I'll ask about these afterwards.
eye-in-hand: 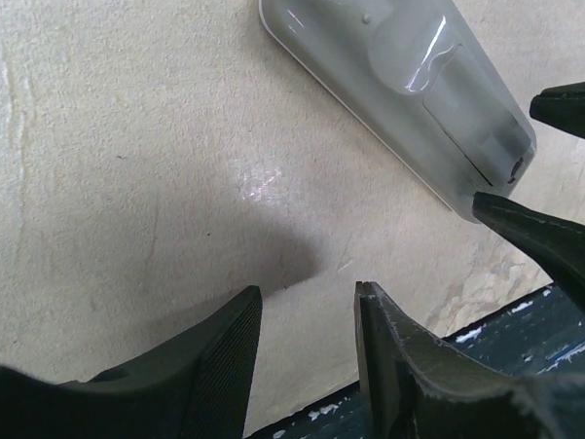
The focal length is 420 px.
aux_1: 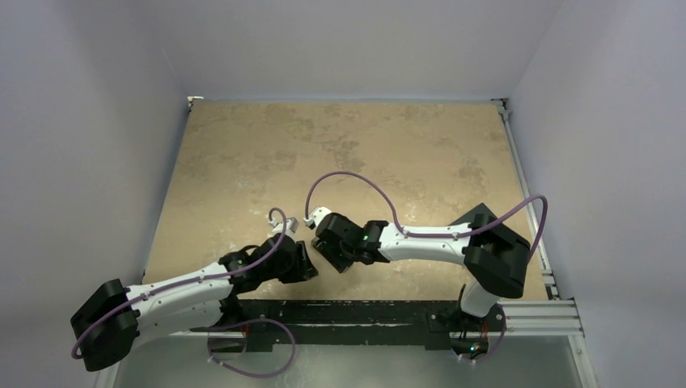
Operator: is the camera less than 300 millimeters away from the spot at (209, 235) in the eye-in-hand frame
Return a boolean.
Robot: True
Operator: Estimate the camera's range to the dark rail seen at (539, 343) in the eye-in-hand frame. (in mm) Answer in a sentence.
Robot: It's about 261 millimeters away.
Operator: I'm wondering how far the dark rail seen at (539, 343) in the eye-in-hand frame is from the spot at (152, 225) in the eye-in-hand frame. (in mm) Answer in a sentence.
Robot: I'd say 257 millimeters.
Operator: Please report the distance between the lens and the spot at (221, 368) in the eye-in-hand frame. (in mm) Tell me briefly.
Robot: 90 millimeters.
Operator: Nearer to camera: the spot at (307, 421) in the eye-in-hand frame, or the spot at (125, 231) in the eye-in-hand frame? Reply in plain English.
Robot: The spot at (125, 231) in the eye-in-hand frame, by the look of it.
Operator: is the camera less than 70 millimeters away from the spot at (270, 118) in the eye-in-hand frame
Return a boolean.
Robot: False
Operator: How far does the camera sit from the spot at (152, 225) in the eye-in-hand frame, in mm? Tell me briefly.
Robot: Around 130 millimeters.
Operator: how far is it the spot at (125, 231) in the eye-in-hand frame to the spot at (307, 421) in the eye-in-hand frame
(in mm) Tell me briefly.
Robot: Around 118 millimeters.
